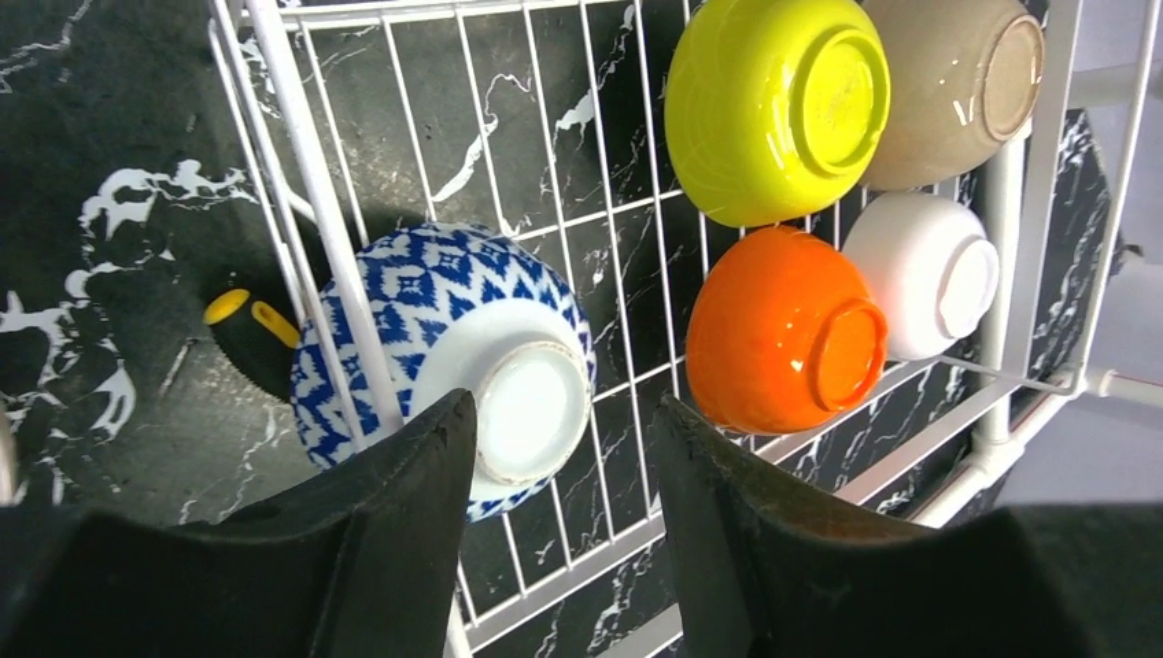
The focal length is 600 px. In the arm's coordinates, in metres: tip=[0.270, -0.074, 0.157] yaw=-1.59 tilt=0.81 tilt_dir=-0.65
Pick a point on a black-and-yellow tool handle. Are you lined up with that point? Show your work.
Black-and-yellow tool handle: pixel (255, 335)
Going straight down, the gripper lands at: (503, 369)
Gap right in the picture ≈ -0.060 m
Gap up in the picture ≈ 0.000 m
Picture right, in the arm's axes = (cos(yaw), sin(yaw)) = (cos(-1.59), sin(-1.59)) = (-0.019, -1.000)
Picture up, in the arm's axes = (-sin(yaw), cos(yaw)) = (1.000, -0.019)
Move = gap right × picture right + gap up × picture up = -0.060 × (-0.019, -1.000) + 0.000 × (1.000, -0.019) = (0.001, 0.060) m
Goal = tip + move = (0.270, -0.074) + (0.001, 0.060) = (0.271, -0.014) m
Distance to move = √(0.001² + 0.060²) = 0.060 m
Lined up (within 0.02 m)? 0.060 ≥ 0.02, so no
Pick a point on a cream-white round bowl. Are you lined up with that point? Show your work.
Cream-white round bowl: pixel (922, 254)
Going straight down, the gripper lands at: (503, 369)
Gap right in the picture ≈ 0.266 m
Gap up in the picture ≈ 0.017 m
Picture right, in the arm's axes = (cos(yaw), sin(yaw)) = (cos(-1.59), sin(-1.59)) = (-0.019, -1.000)
Picture up, in the arm's axes = (-sin(yaw), cos(yaw)) = (1.000, -0.019)
Move = gap right × picture right + gap up × picture up = 0.266 × (-0.019, -1.000) + 0.017 × (1.000, -0.019) = (0.012, -0.266) m
Goal = tip + move = (0.270, -0.074) + (0.012, -0.266) = (0.282, -0.340) m
Distance to move = √(0.012² + (-0.266)²) = 0.266 m
Lined up (within 0.02 m)? 0.266 ≥ 0.02, so no
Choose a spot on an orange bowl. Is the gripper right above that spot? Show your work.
Orange bowl: pixel (789, 328)
Going straight down, the gripper lands at: (503, 369)
Gap right in the picture ≈ 0.156 m
Gap up in the picture ≈ -0.011 m, after correcting for the viewing angle (in raw pixels, the point is above the landing spot)
Picture right, in the arm's axes = (cos(yaw), sin(yaw)) = (cos(-1.59), sin(-1.59)) = (-0.019, -1.000)
Picture up, in the arm's axes = (-sin(yaw), cos(yaw)) = (1.000, -0.019)
Move = gap right × picture right + gap up × picture up = 0.156 × (-0.019, -1.000) + (-0.011) × (1.000, -0.019) = (-0.014, -0.156) m
Goal = tip + move = (0.270, -0.074) + (-0.014, -0.156) = (0.256, -0.230) m
Distance to move = √((-0.014)² + (-0.156)²) = 0.157 m
Lined up (within 0.02 m)? 0.157 ≥ 0.02, so no
